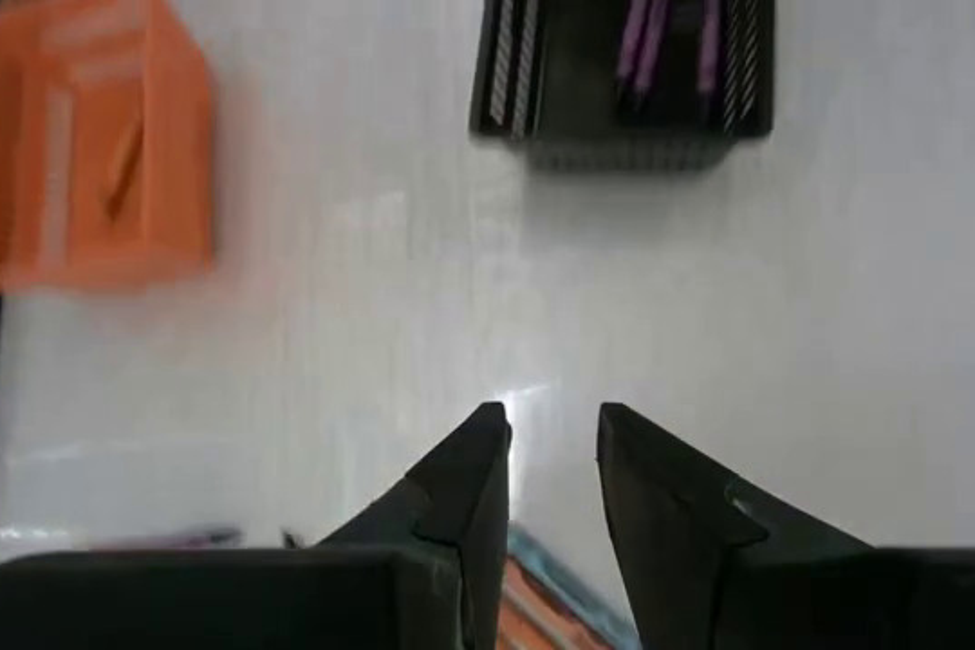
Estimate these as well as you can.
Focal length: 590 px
- I want to know the distance between the gripper fingertips and the orange basket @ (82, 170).
(a) 36.0 cm (b) 9.4 cm (c) 23.0 cm (d) 14.7 cm
- (a)
